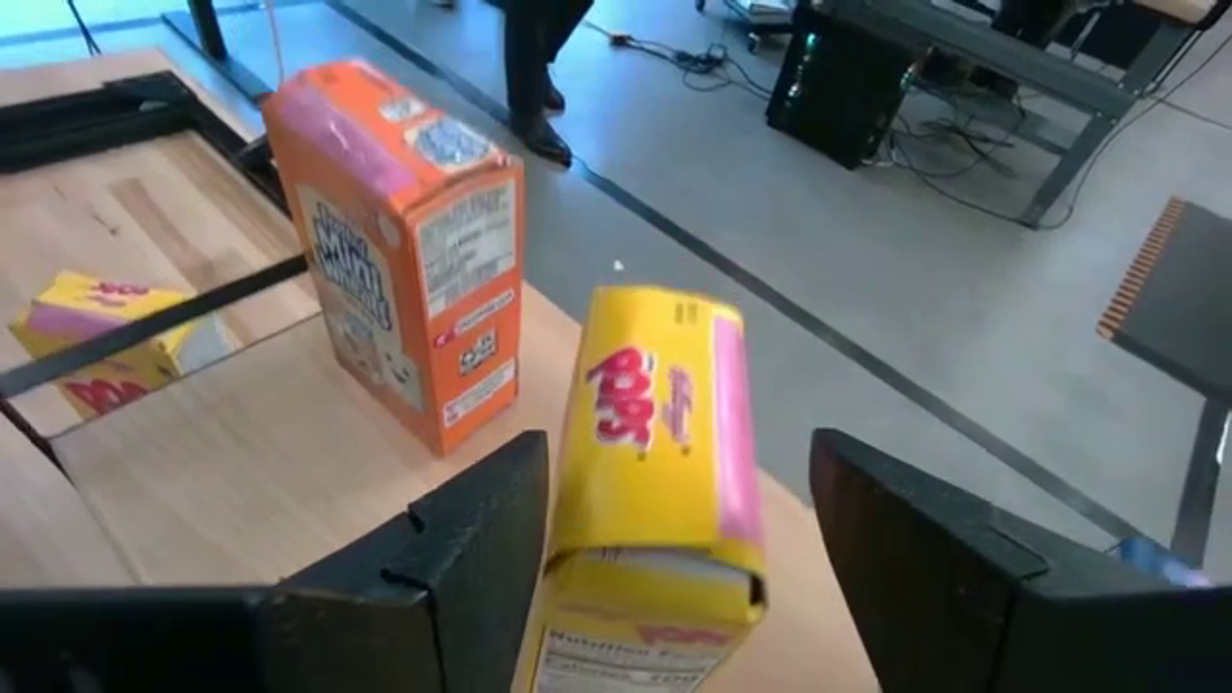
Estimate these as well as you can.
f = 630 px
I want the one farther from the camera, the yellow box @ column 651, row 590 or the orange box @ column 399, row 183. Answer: The orange box
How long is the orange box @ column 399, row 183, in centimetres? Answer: ~13.5 cm
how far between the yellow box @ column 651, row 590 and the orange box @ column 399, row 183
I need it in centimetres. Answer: ~12.4 cm
